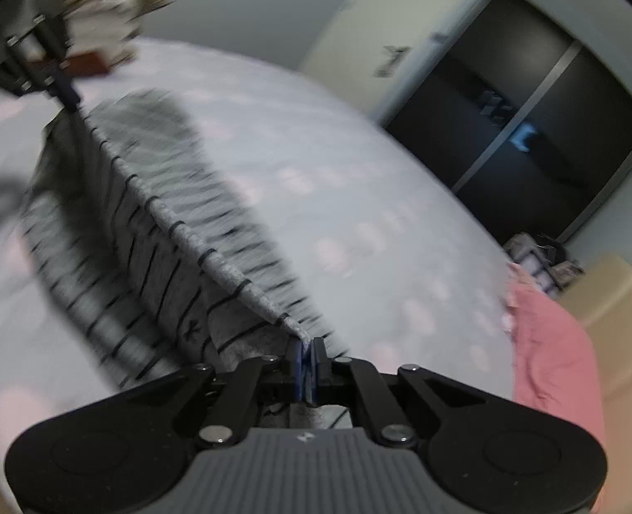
**How far back is point [341, 269] relative to point [53, 288], as seen by the camera? In inches, please.**
11 inches

**Tell me the distance from the viewpoint to point [274, 198]. In inches, please.**
19 inches

**What depth would a depth sensor at the camera report for point [216, 163]? In inches, please.**
18 inches

**Let me know the depth of point [330, 72]. In inches, please.**
90 inches

